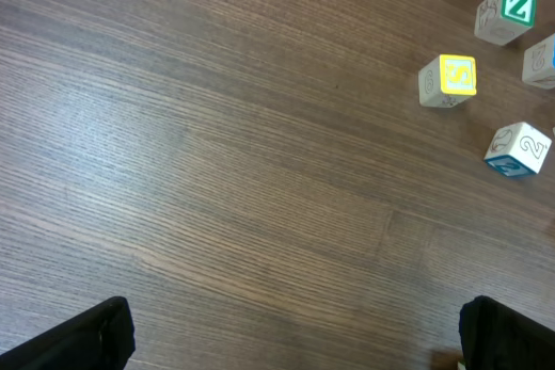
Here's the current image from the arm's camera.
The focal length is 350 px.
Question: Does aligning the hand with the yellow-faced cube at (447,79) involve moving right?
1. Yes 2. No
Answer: 1

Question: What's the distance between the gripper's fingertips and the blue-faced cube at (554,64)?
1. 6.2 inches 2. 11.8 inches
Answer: 2

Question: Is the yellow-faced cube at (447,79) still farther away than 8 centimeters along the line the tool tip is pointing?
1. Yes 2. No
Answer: 1

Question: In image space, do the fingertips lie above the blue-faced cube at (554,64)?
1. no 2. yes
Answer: 1

